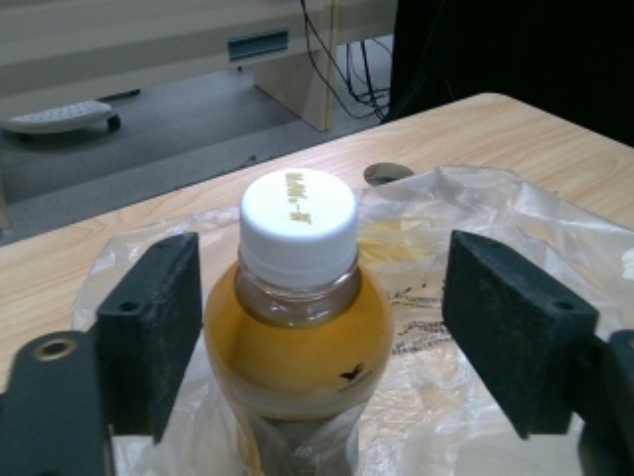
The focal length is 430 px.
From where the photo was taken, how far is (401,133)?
0.48 meters

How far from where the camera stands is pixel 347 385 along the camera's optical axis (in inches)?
4.62

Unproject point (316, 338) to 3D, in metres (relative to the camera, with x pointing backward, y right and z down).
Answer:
(-0.113, -0.001, 0.026)

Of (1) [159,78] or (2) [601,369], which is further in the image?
(1) [159,78]

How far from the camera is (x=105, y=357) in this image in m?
0.07

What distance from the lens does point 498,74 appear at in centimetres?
143.5

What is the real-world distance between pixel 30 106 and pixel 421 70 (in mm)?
1150

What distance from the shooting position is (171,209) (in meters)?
0.37

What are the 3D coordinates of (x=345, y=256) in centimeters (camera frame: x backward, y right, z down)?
(-10.7, 0.7, 0.5)

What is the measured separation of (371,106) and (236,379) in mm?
1783

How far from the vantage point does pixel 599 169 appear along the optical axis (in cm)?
44.1

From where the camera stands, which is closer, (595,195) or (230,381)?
(230,381)

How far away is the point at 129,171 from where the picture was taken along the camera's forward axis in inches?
57.77

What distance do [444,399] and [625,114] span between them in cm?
125.9

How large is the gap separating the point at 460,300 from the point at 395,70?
5.002 feet

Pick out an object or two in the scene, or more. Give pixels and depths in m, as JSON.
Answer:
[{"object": "bottle", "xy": [296, 328], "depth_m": 0.112}]

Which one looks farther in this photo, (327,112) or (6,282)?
(327,112)

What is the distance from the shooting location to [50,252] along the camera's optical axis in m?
0.32
